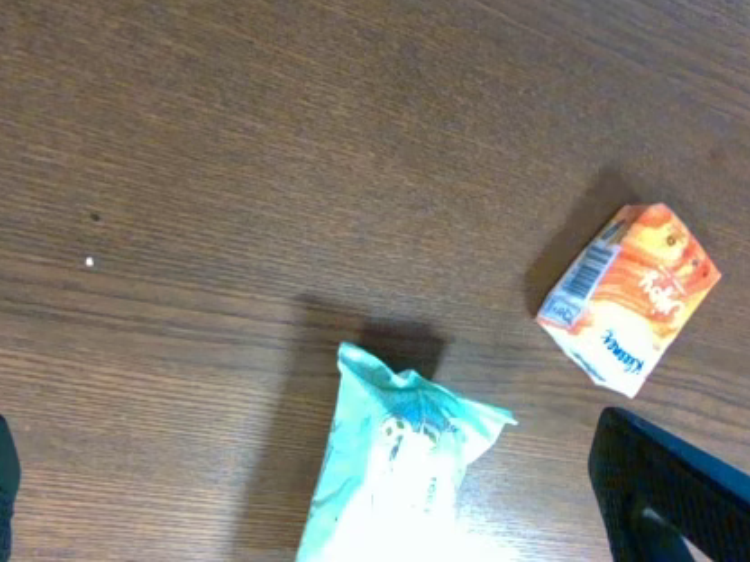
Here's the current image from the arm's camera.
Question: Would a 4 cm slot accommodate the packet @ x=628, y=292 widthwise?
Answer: no

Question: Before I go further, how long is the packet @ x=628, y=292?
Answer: around 8.0 cm

